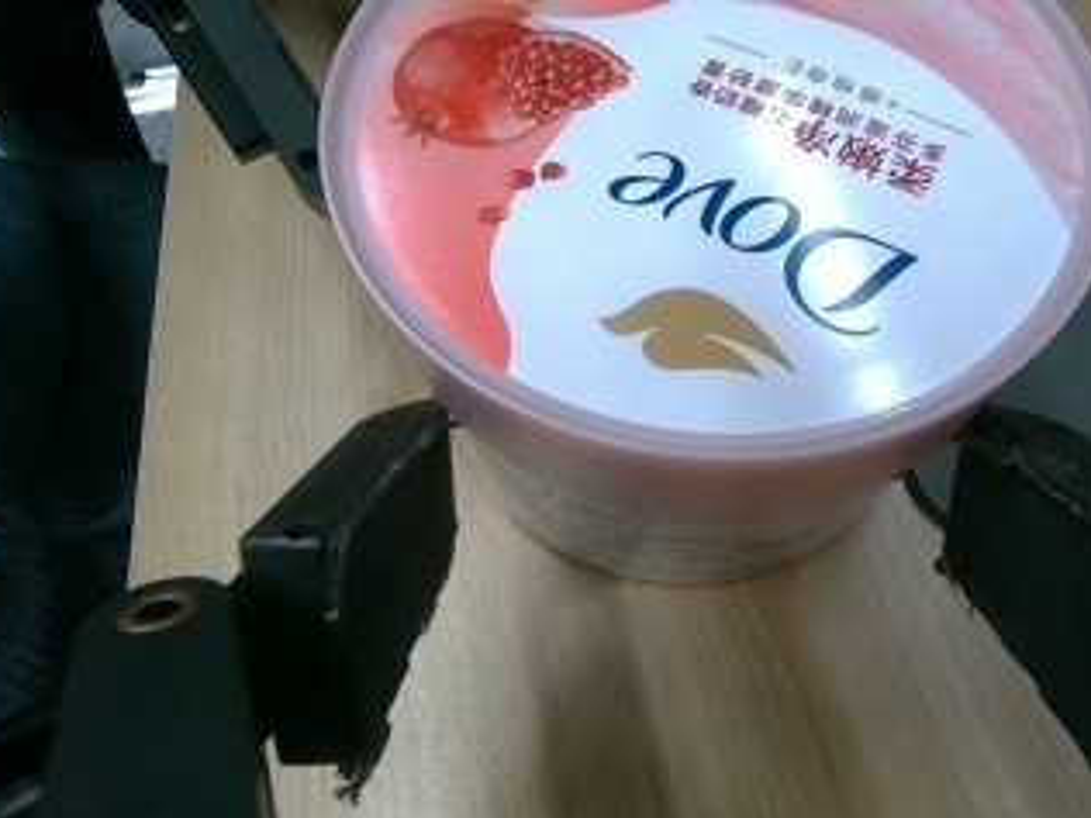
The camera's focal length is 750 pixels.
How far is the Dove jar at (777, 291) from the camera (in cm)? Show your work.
Real size ≈ 6.7 cm
Opposite edges: (371, 291), (1085, 291)
Size in the image = 1085 − 371 = 714 px
Depth = focal length × real size ÷ size in the image = 750 × 6.7 ÷ 714 = 7.0 cm
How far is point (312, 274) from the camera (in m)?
0.178
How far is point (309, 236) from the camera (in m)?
0.183
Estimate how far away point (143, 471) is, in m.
0.153
